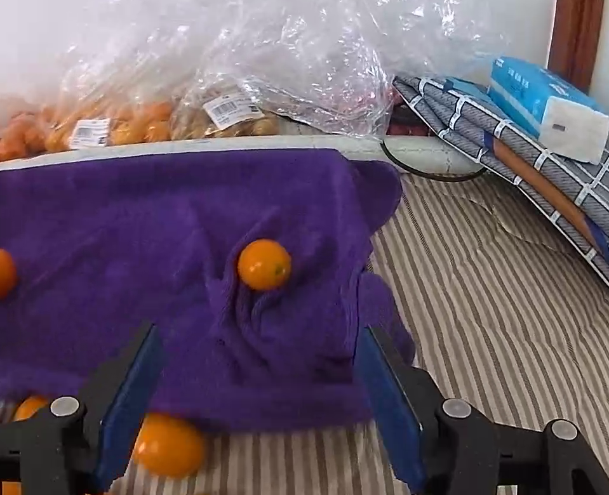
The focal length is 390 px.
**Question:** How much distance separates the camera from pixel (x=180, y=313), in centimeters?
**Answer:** roughly 22.8 cm

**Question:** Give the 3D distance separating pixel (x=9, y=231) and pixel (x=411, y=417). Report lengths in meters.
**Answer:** roughly 0.348 m

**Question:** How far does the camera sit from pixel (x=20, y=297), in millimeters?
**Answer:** roughly 229 mm

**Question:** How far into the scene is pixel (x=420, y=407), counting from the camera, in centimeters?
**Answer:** roughly 7.9 cm

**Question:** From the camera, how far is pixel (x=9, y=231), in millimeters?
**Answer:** roughly 273 mm

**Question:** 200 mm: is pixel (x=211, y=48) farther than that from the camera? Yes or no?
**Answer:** yes

